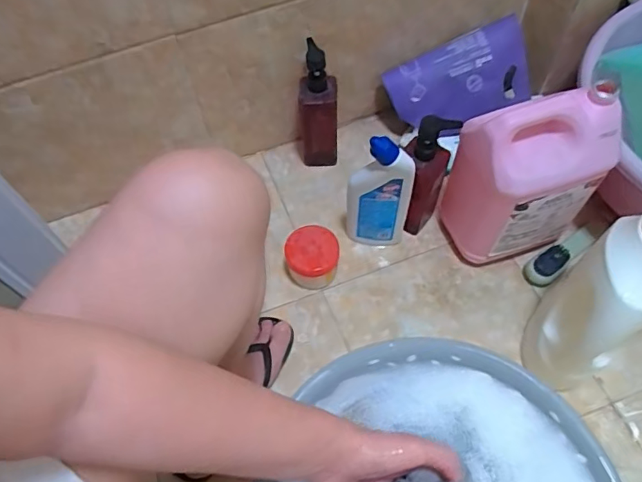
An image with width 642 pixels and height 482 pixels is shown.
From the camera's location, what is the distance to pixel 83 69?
1.730 feet

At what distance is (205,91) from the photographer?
24.73 inches

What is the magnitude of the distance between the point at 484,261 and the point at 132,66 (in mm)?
505

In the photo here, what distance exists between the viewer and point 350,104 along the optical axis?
2.516 feet

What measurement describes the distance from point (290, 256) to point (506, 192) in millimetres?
272

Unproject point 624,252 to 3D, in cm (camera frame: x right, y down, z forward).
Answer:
(28.1, 1.0, 48.5)

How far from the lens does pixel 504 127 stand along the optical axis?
542mm

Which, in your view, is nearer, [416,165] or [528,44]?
[416,165]

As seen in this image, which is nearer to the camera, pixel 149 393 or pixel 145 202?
pixel 149 393

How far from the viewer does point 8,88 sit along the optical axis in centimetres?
50.3

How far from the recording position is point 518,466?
43.4cm

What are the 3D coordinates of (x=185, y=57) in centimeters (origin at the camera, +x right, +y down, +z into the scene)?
(-15.6, -21.0, 57.6)

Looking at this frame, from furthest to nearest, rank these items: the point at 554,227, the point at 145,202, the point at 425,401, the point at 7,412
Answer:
the point at 554,227 > the point at 425,401 > the point at 145,202 > the point at 7,412

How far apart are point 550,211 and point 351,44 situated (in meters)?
0.331

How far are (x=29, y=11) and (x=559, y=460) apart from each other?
59.6 centimetres

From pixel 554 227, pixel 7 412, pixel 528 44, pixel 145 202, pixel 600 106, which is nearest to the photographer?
pixel 7 412

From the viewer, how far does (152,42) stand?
53.7cm

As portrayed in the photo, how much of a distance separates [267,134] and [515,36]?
14.57 inches

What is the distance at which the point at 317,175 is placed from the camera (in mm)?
774

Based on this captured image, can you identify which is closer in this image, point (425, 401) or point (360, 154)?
point (425, 401)

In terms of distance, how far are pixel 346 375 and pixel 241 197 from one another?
212mm

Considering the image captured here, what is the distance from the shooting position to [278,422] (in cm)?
34.8

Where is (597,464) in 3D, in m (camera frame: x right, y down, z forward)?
(0.222, 0.180, 0.422)
